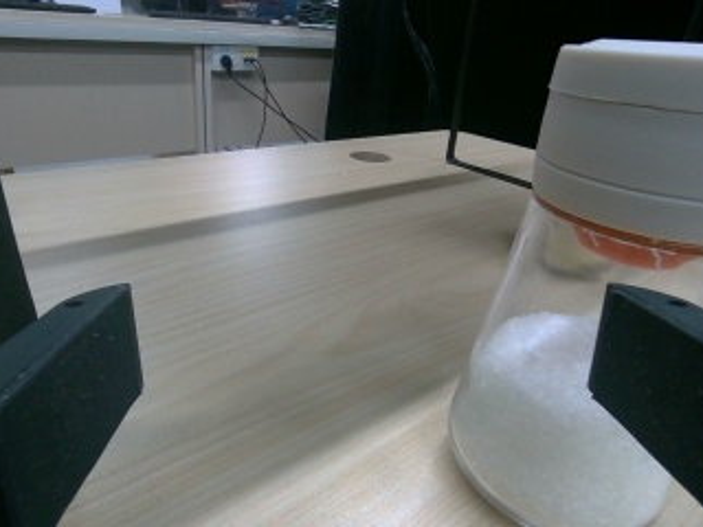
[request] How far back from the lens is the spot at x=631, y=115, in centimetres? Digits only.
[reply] 11.4
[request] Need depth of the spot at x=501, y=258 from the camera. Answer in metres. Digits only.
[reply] 0.352
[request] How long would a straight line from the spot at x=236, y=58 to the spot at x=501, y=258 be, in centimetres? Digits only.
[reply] 150.0
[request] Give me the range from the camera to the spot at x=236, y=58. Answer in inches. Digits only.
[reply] 62.4
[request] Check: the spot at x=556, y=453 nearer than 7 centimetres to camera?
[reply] No
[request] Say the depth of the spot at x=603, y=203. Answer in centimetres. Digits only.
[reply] 12.2
